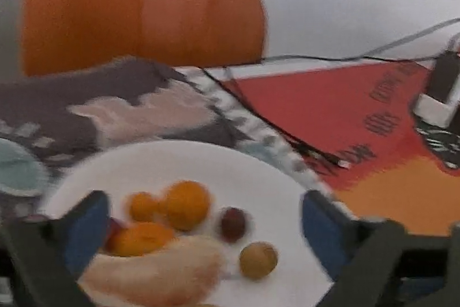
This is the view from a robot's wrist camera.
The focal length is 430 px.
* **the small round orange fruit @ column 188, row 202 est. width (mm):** 36
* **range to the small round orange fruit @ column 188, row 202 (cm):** 30.1
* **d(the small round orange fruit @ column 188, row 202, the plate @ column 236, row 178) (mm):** 56
